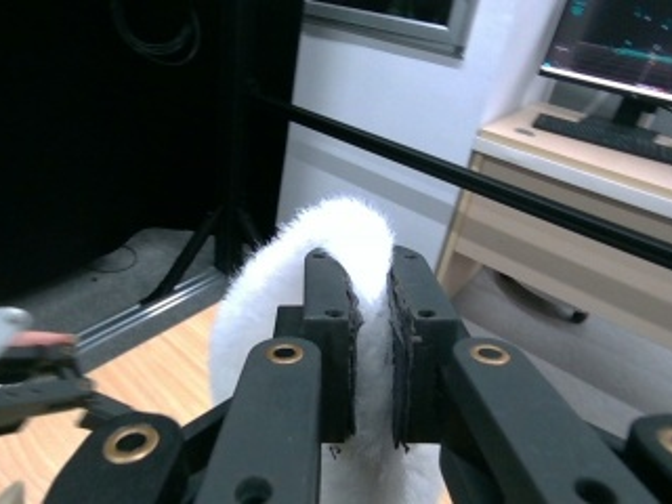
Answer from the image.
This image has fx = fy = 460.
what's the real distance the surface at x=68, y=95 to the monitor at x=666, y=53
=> 1.69 m
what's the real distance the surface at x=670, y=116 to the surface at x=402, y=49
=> 1.09 m
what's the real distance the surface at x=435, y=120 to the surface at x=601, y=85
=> 0.53 m
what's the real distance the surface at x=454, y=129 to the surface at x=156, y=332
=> 1.21 m
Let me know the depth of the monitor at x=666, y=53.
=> 1.30 m
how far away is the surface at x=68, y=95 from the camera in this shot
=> 1.27 m
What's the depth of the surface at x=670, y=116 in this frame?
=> 1.70 m
